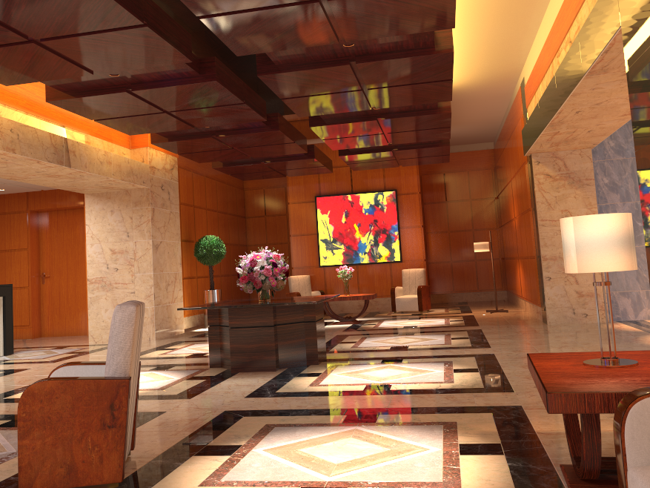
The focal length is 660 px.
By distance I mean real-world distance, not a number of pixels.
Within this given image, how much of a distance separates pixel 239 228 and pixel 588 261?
1525 centimetres

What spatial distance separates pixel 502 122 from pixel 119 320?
503 inches

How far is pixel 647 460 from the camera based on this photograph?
230cm

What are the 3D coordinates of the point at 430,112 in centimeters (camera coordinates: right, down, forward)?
(159, -197, 977)

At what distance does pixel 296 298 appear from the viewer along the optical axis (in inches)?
321

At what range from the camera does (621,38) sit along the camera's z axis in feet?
16.7

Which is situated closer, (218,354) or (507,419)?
(507,419)

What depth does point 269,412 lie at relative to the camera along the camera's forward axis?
5.19 metres

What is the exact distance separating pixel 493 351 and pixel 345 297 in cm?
511

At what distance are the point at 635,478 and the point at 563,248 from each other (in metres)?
1.38

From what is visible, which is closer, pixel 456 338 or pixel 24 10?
pixel 24 10

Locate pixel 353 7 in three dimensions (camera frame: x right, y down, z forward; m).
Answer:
(0.24, -2.01, 5.49)

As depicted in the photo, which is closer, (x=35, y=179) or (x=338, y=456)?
(x=338, y=456)

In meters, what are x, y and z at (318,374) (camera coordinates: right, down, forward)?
(-0.07, 1.35, 6.95)

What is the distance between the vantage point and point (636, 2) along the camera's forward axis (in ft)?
14.5

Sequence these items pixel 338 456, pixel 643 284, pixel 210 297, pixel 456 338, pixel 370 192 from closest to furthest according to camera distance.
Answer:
pixel 338 456, pixel 456 338, pixel 643 284, pixel 210 297, pixel 370 192

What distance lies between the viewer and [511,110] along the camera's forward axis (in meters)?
12.8

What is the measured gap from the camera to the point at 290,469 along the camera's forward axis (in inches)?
145

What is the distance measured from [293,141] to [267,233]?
7.58 m

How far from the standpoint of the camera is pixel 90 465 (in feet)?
11.4

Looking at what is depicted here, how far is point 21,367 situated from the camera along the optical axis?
8962mm

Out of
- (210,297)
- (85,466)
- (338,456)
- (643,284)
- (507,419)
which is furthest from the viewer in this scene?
(210,297)

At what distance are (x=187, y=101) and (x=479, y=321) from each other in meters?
6.55
